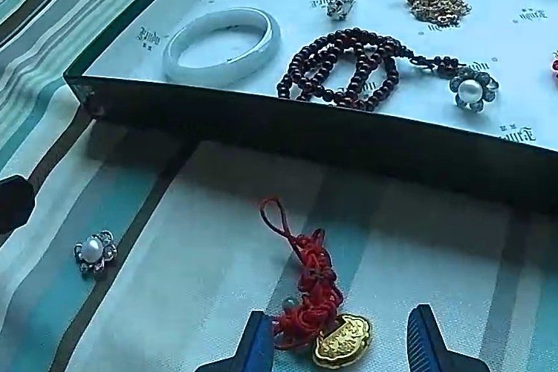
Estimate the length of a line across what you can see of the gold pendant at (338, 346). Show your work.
Real size ≈ 2.2 cm
Edges: (318, 364), (367, 320)
Size in the image = √((367 - 318)² + (364 - 320)²) = 66 px
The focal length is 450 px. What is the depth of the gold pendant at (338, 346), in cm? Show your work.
Distance from the camera = focal length × real size / size in the image = 450 × 2.2 / 66 = 15.0 cm
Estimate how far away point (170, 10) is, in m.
0.27
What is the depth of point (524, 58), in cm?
21.8
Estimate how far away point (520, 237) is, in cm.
16.1
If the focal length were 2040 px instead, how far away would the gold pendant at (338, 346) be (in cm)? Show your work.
Distance from the camera = focal length × real size / size in the image = 2040 × 2.2 / 66 = 68.0 cm
